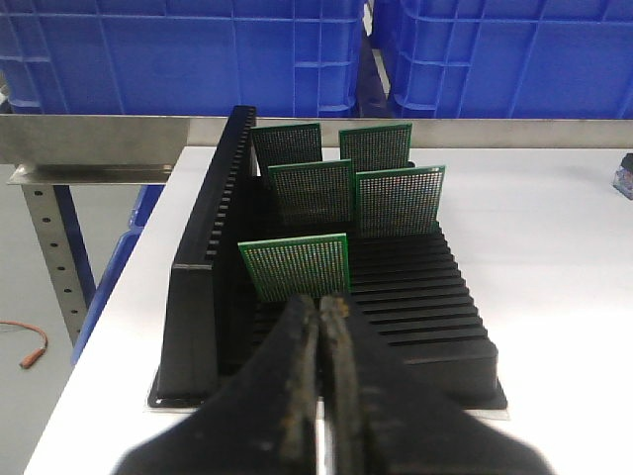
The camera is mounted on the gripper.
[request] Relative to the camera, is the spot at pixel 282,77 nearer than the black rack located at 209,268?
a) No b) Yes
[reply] a)
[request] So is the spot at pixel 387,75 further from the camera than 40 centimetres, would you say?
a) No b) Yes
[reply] b)
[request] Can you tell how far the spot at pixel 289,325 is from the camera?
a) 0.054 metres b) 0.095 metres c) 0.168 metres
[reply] b)
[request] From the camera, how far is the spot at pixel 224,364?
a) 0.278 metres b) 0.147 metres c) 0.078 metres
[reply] a)
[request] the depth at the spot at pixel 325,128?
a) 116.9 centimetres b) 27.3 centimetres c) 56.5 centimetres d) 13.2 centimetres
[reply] c)
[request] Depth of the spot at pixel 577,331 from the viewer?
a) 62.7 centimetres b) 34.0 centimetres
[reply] b)
